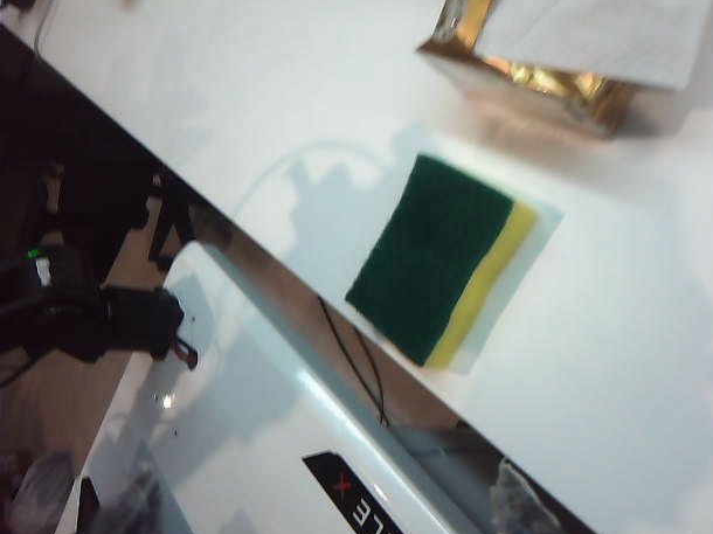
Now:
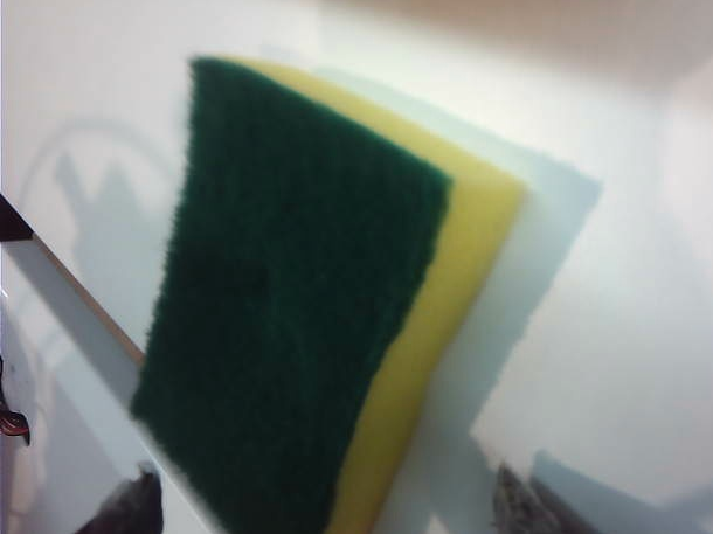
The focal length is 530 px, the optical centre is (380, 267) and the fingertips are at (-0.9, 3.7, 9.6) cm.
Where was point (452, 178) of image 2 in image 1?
[514, 201]
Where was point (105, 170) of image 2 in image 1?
[330, 169]
